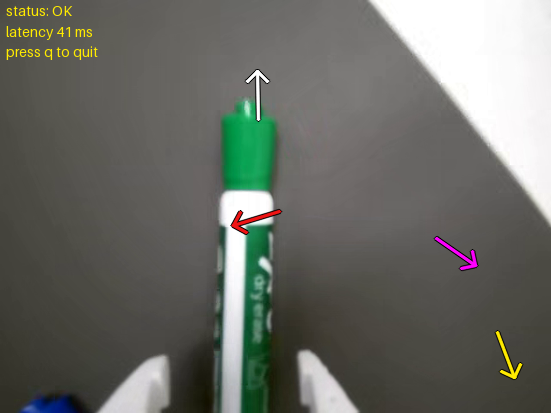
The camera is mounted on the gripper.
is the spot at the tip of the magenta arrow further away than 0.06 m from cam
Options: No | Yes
Yes
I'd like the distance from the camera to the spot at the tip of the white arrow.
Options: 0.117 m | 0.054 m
0.117 m
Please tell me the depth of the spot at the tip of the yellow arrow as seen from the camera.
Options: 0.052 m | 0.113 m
0.113 m
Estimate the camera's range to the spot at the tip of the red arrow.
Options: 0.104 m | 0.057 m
0.104 m
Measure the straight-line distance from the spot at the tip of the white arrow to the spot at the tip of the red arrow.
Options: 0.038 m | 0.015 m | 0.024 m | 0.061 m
0.061 m
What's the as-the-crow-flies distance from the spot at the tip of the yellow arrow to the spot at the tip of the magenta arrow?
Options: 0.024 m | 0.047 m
0.047 m
